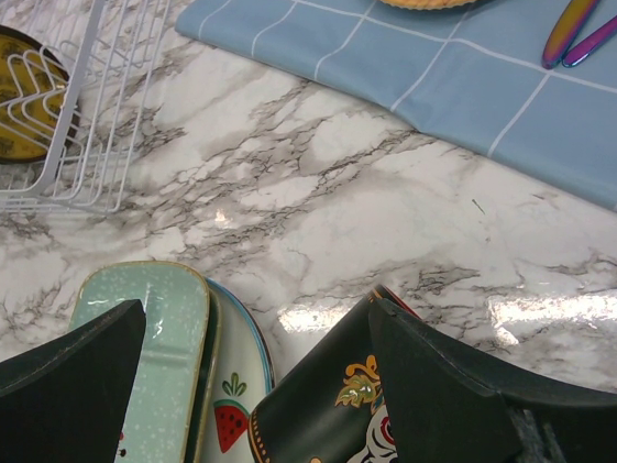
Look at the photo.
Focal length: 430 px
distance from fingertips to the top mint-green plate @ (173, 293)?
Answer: The separation between the fingertips and the top mint-green plate @ (173, 293) measures 207 mm.
